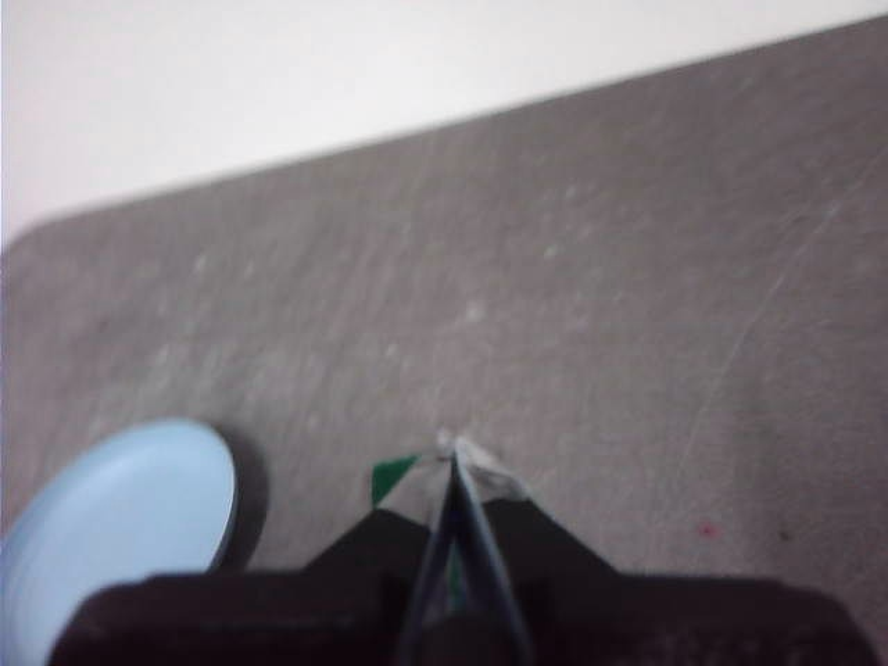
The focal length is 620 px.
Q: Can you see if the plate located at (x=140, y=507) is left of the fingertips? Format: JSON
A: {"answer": true}
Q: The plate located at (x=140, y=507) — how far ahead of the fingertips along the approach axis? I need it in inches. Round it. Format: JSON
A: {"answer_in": 11}
